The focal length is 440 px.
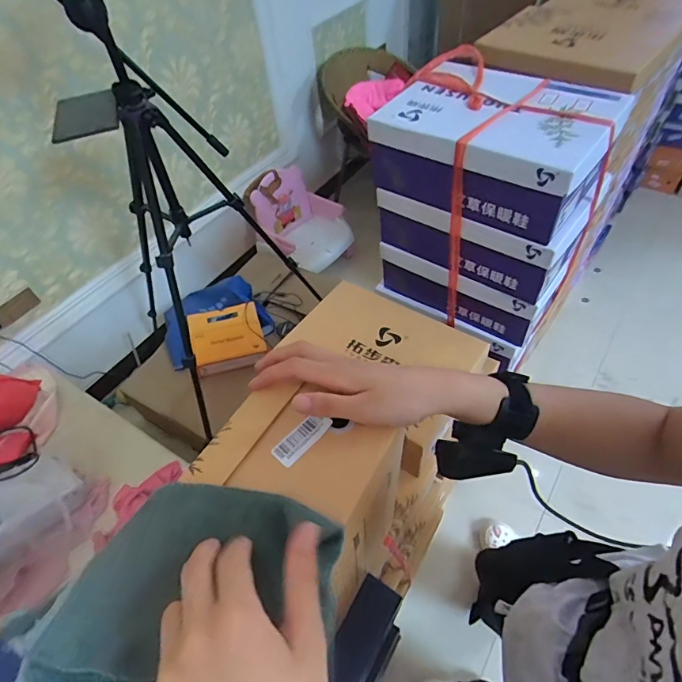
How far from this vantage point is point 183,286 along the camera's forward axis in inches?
80.21

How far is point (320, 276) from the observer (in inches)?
66.87

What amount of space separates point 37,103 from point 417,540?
1.459 metres

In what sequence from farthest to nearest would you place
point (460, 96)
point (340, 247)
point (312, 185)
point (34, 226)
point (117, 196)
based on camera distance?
point (312, 185)
point (340, 247)
point (117, 196)
point (34, 226)
point (460, 96)

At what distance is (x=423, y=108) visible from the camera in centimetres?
71.1

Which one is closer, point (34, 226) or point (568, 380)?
point (34, 226)

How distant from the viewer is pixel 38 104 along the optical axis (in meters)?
1.210

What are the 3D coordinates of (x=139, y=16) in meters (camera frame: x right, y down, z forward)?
(-0.606, -0.978, 1.329)

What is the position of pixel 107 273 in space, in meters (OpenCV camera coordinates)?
(-0.827, -0.239, 1.562)

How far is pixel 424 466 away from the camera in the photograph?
722 mm

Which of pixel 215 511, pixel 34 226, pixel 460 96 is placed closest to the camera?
pixel 215 511

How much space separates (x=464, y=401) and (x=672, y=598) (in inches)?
6.55

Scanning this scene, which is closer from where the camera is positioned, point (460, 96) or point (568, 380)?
point (460, 96)

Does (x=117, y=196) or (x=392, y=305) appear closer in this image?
(x=392, y=305)

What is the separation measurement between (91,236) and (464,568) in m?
1.602

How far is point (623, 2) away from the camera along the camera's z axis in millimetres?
1074

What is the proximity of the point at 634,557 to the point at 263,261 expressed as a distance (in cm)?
171.4

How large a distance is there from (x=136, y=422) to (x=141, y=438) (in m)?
0.515

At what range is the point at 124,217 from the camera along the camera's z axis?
151.4 centimetres

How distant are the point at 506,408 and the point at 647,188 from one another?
2483mm

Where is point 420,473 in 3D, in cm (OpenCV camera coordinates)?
(13.1, 21.8, 72.5)

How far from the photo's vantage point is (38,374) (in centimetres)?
134.9

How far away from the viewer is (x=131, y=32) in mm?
1290
